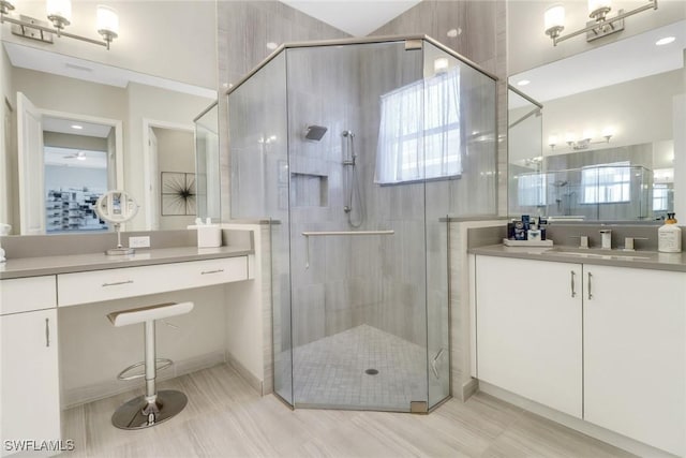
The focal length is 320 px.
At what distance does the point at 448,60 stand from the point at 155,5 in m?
1.96

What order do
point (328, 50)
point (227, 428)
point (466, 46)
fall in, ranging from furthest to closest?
1. point (466, 46)
2. point (328, 50)
3. point (227, 428)

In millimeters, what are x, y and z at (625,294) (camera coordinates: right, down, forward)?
(1231, 285, 1399)

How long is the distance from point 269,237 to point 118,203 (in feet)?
3.17

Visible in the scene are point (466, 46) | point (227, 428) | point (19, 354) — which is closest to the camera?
point (19, 354)

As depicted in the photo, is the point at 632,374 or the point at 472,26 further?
the point at 472,26

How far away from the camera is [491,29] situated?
226 centimetres

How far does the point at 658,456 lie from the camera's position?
1387 mm

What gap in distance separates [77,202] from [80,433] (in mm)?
1264

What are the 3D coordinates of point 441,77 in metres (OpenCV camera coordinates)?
(0.62, -0.96, 2.04)

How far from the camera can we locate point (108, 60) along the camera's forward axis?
6.53ft

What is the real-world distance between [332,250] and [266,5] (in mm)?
2065

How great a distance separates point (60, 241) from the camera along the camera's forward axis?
1.88 m

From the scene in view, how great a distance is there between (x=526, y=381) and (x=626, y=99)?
1.67 m

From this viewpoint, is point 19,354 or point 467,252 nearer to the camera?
point 19,354

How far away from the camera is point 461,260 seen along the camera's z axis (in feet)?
6.32

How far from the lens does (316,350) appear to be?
2.32 meters

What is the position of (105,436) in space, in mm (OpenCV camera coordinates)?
(-1210, 1054, 1636)

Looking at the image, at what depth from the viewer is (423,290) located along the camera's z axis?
81.1 inches

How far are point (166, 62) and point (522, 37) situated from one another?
7.88 ft

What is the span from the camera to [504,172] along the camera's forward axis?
2232 mm

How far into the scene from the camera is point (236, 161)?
238 cm

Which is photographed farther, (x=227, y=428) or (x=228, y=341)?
(x=228, y=341)
